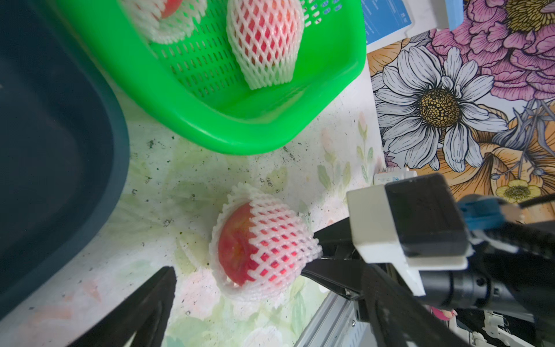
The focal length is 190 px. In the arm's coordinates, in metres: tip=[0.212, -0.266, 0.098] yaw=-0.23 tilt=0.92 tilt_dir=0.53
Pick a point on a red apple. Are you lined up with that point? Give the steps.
Red apple: at (236, 249)
Where the gripper would land if it went straight down: (194, 241)
Error right in the image ≈ 0.012 m
Error up in the image ≈ 0.001 m
Image right, in the arm's axes = (cos(yaw), sin(yaw)) = (cos(-0.23), sin(-0.23)) = (0.974, -0.228)
Image up, in the arm's axes = (-sin(yaw), cos(yaw)) = (0.228, 0.974)
Move = error right × image right + error up × image up = 0.012 × (0.974, -0.228) + 0.001 × (0.228, 0.974) = (0.012, -0.002) m
New position = tip + move = (0.212, -0.266) + (0.012, -0.002) = (0.224, -0.268) m
Length of the move = √(0.012² + (-0.002)²) = 0.012 m
Lined up (within 0.02 m)? 0.012 < 0.02, so yes
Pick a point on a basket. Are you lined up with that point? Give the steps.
Basket: at (155, 71)
Where the gripper would land if it went straight down: (194, 241)
Error right in the image ≈ -0.055 m
Error up in the image ≈ 0.077 m
Image right, in the arm's axes = (cos(yaw), sin(yaw)) = (cos(-0.23), sin(-0.23)) = (0.974, -0.228)
Image up, in the arm's axes = (-sin(yaw), cos(yaw)) = (0.228, 0.974)
Move = error right × image right + error up × image up = -0.055 × (0.974, -0.228) + 0.077 × (0.228, 0.974) = (-0.036, 0.088) m
New position = tip + move = (0.212, -0.266) + (-0.036, 0.088) = (0.176, -0.178) m
Length of the move = √((-0.036)² + 0.088²) = 0.095 m
Lined up (within 0.02 m)? 0.095 ≥ 0.02, so no
